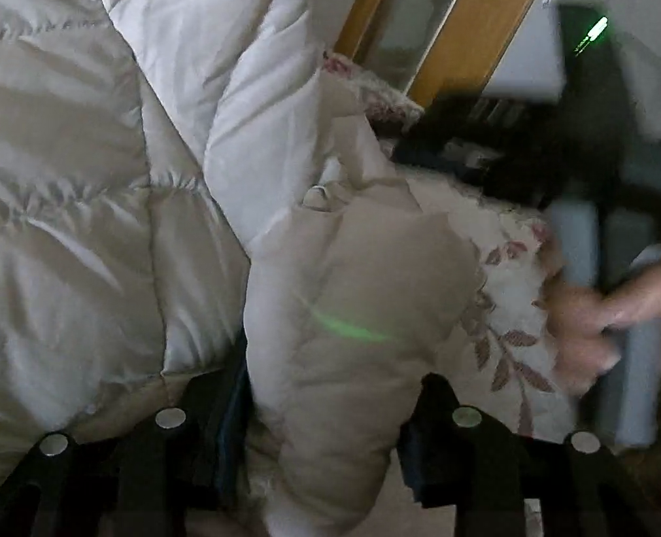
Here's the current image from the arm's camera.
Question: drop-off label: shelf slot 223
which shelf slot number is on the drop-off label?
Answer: The drop-off label says shelf slot 223.

Question: Now find how far the spot at pixel (262, 503) is from the puffy cream quilted jacket at (28, 143). (Unit: meters)
Answer: ~0.125 m.

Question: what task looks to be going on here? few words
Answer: handling a puffy quilted garment

Question: Depth of the puffy cream quilted jacket at (28, 143) from the viewer? (Unit: meters)
Answer: ~0.098 m.

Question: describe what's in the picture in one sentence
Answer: A puffy off-white quilted item sits between two black gripper jaws over a floral-patterned fabric, while a hand holds a blurry black and grey device on the right.

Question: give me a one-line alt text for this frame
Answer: Black gripper jaws around part of a puffy cream quilted item, with a second handheld device at the right.

